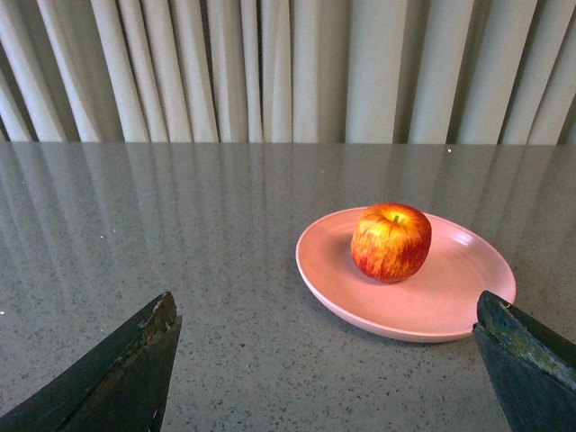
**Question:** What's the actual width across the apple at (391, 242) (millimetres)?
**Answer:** 65 mm

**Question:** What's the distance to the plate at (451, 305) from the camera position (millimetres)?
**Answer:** 313 mm

